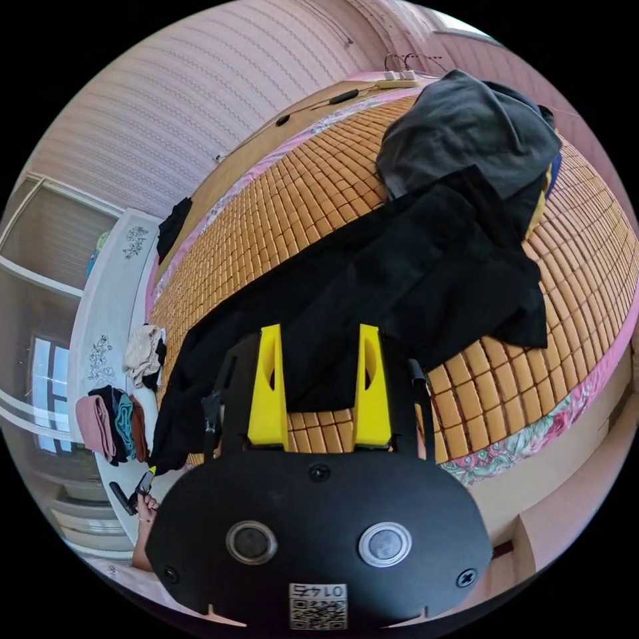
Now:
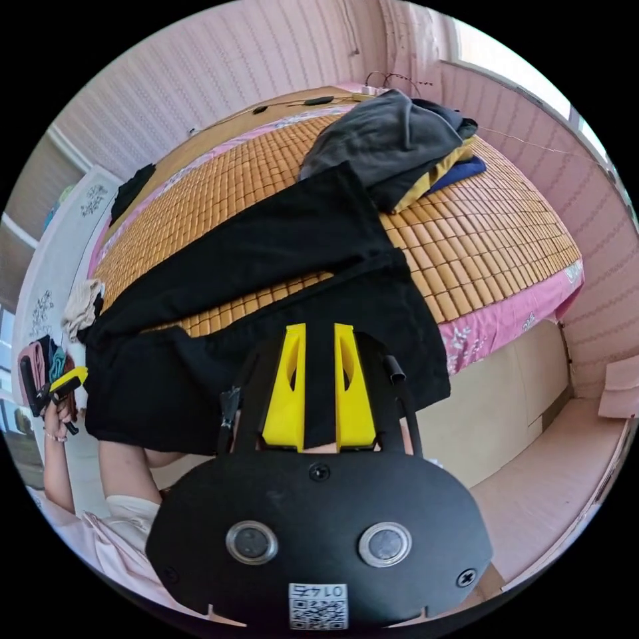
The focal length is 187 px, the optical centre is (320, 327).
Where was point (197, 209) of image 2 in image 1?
[255, 244]
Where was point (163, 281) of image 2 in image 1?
[235, 341]
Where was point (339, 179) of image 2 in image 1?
[455, 196]
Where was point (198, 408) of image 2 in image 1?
hidden
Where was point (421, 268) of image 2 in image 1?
[560, 319]
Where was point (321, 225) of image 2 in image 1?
[448, 267]
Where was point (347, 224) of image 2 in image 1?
[481, 264]
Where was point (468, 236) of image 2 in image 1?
[586, 263]
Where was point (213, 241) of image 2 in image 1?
[294, 291]
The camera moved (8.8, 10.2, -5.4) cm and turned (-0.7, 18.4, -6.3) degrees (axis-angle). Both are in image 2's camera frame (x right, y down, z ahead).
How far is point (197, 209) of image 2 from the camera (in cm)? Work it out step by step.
In image 1: (255, 244)
Lens distortion: too large to triangulate
Depth ≈ 39.0 cm
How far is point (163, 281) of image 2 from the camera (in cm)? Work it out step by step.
In image 1: (235, 341)
Lens distortion: too large to triangulate
Depth ≈ 32.6 cm
